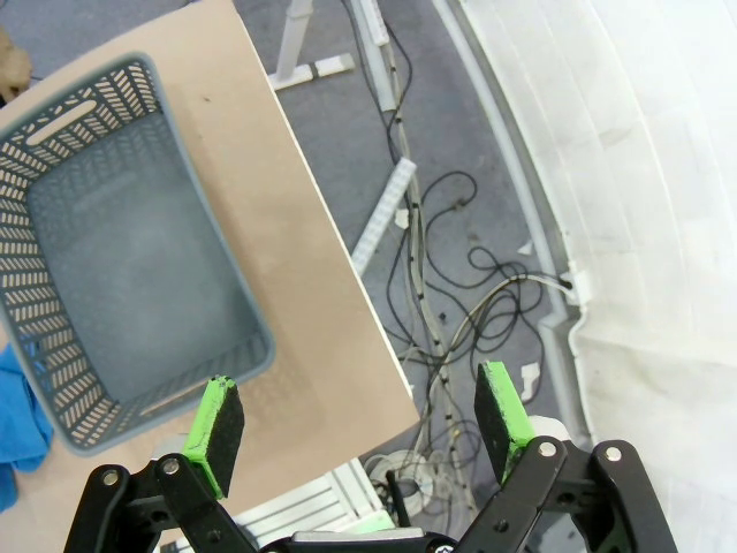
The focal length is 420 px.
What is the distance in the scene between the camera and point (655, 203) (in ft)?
3.38

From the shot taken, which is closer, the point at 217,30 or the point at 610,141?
the point at 217,30

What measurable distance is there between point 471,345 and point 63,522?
1390 millimetres

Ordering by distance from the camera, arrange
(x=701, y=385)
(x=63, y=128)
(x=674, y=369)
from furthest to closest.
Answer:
(x=674, y=369) > (x=701, y=385) > (x=63, y=128)

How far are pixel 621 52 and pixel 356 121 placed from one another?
2.926 ft

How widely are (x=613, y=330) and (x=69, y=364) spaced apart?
1.63m

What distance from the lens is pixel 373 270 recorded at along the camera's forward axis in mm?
1413

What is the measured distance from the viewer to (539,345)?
5.288 ft

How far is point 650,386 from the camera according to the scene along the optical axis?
125.5 centimetres

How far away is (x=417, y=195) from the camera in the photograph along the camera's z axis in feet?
4.71

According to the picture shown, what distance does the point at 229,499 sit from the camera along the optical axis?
0.44 meters

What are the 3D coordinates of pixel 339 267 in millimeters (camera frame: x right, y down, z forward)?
(-33, -23, 461)

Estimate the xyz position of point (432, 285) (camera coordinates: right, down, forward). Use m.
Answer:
(0.226, -0.013, 1.471)

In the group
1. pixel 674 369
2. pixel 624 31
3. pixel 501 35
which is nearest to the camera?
pixel 624 31

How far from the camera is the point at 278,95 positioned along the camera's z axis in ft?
4.21

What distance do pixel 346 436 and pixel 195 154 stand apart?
36.4 centimetres

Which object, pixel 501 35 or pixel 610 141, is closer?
pixel 610 141

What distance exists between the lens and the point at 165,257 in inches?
16.06

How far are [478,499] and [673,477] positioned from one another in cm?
84.1

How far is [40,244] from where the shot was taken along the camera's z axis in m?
0.37

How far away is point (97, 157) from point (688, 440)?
1.79 m

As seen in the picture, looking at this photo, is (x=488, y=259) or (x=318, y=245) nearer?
(x=318, y=245)

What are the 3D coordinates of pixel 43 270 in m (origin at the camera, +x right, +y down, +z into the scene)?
(-0.357, -0.020, 0.359)
